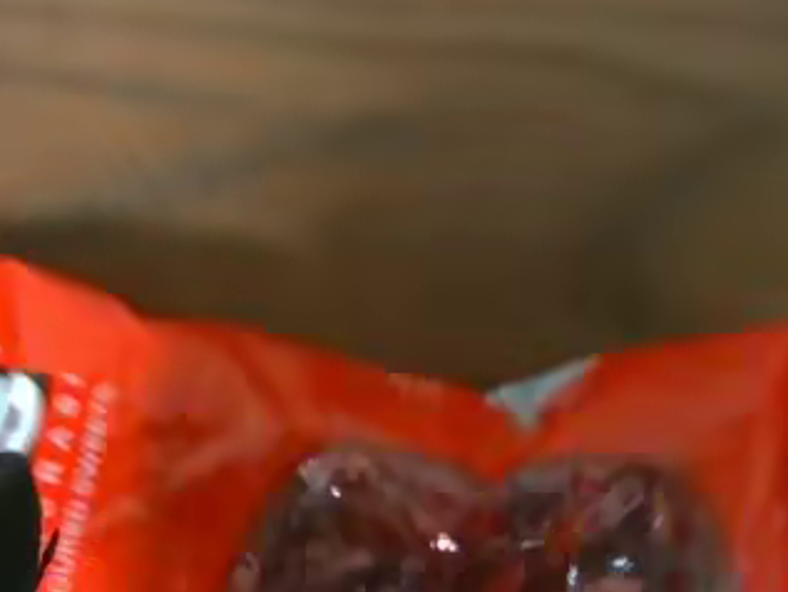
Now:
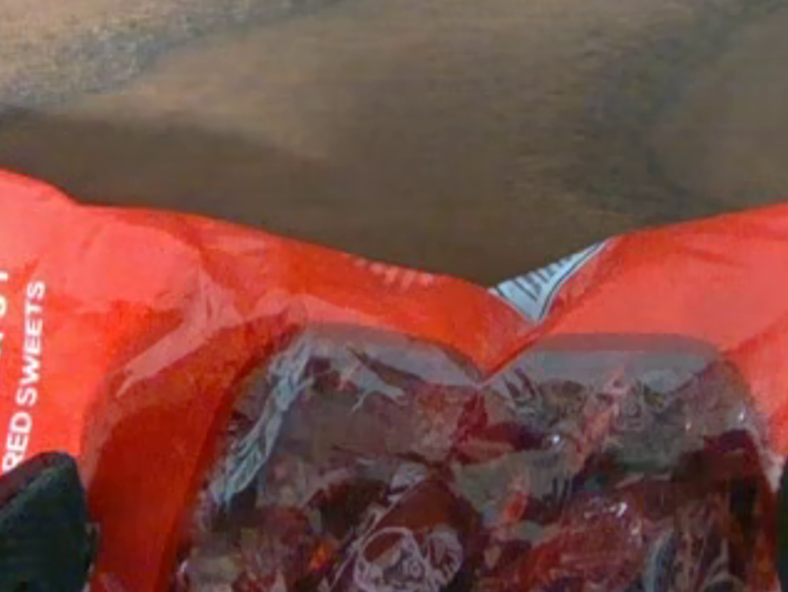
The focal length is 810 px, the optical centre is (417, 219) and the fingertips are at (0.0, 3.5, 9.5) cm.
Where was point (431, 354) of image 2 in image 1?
[436, 467]
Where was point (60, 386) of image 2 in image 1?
[120, 482]
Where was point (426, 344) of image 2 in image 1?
[433, 458]
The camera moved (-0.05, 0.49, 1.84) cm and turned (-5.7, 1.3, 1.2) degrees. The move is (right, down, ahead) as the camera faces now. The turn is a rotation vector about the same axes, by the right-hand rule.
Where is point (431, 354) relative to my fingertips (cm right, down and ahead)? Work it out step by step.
In image 1: (436, 467)
Lens distortion: small, but the shift is too small to rely on once the turn is undone
Depth by eye ≈ 9.0 cm
Right of the camera = (x - centre x) · depth / focal length = (431 - 417) · 9.0 / 810 = 0.2 cm
Down from the camera = (y - centre y) · depth / focal length = (354 - 219) · 9.0 / 810 = 1.5 cm
Offset = (right, down, depth) - fingertips = (0.2, 1.5, 9.0) - (0.0, 3.5, 9.5) = (0.2, -2.0, -0.5) cm
Between the fingers? no
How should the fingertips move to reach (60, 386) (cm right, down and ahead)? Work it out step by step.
In image 1: (120, 482)
Lens distortion: small
Without the rotation = (120, 482) rotated by (5.7, -1.3, -1.2) degrees = (112, 403)
Disparity in x = 112 - 60 = 52 px
Pixels from centre = 112 - 417 = -305 px
Depth = (focal length · move right - pixels from centre · move ahead) / disparity = (810 · (-0.05) - (-305) · 1.84) / 52 = (-40.5 - (-561.2)) / 52 = 520.7 / 52 = 10.0 cm
Right of the camera = (x - centre x) · depth / focal length = (60 - 417) · 10.0 / 810 = -4.4 cm
Down from the camera = (y - centre y) · depth / focal length = (386 - 219) · 10.0 / 810 = 2.1 cm
Offset = (right, down, depth) - fingertips = (-4.4, 2.1, 10.0) - (0.0, 3.5, 9.5) = (-4.4, -1.4, 0.5) cm
Between the fingers? maybe
